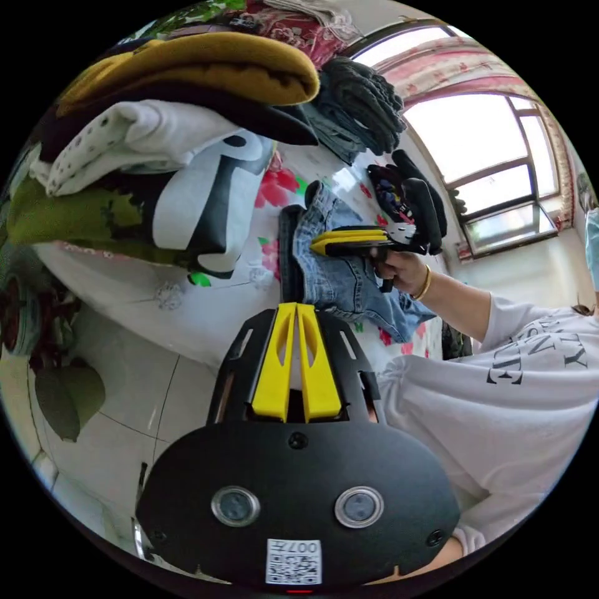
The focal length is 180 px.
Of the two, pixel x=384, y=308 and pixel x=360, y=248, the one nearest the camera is pixel x=360, y=248.
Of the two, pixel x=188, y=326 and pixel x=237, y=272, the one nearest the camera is pixel x=188, y=326.
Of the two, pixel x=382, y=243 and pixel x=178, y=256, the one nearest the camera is pixel x=178, y=256.
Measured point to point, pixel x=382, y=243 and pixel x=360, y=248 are 3.5 cm apart.
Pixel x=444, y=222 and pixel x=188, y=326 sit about 93.3 cm from each other.
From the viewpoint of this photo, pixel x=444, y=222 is 56.6 cm away.
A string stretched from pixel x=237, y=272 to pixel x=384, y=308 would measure 30.4 cm.
